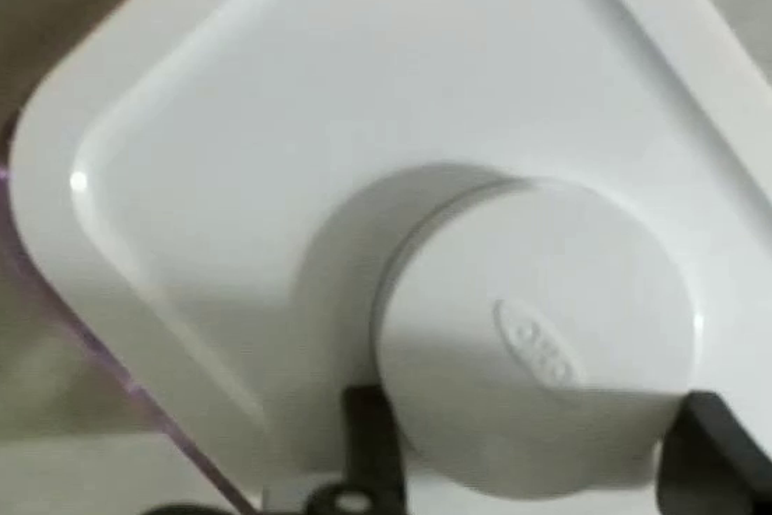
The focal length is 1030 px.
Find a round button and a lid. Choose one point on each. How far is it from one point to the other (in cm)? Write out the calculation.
Round button: pixel (536, 321), depth ≈ 15.6 cm
Lid: pixel (411, 156), depth ≈ 15.9 cm
Gap across the image ≈ 3.2 cm
Depth gap = 15.9 − 15.6 = 0.3 cm
Straight-line distance = √(gap across the image² + depth gap²) = √(3.2² + 0.3²) = 3.2 cm
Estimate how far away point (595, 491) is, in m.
0.175
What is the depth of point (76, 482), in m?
0.339
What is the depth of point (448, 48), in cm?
15.5
